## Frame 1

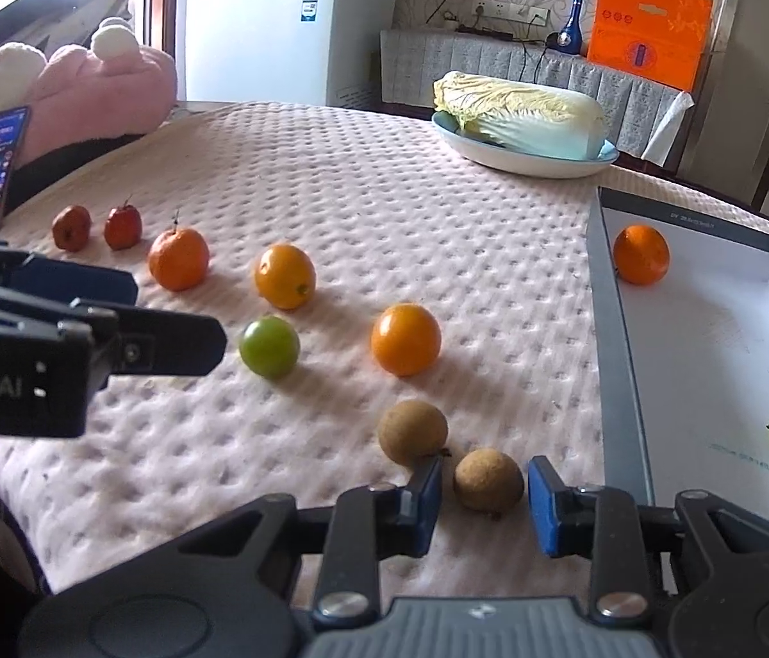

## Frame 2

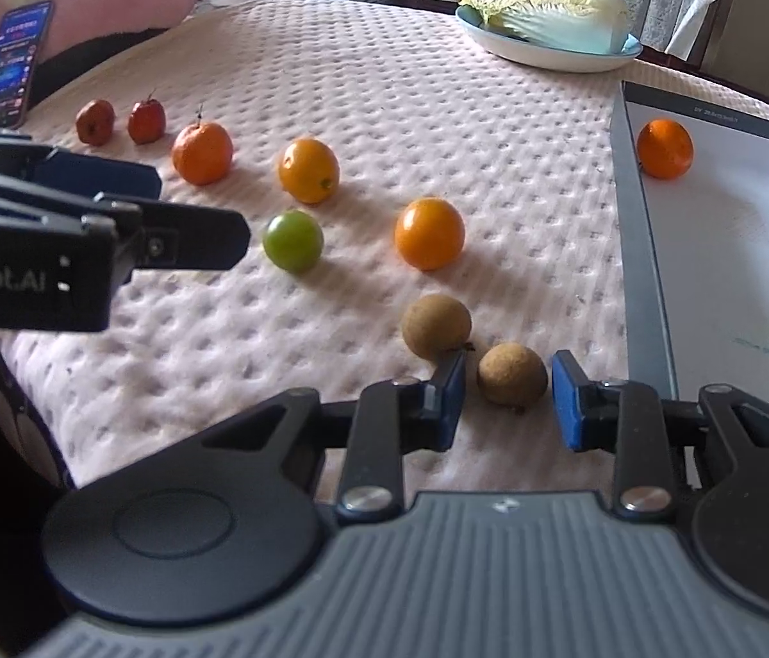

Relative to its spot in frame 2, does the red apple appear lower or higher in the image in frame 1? lower
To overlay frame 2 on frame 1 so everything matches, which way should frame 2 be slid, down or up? down
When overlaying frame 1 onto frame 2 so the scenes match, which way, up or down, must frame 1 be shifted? up
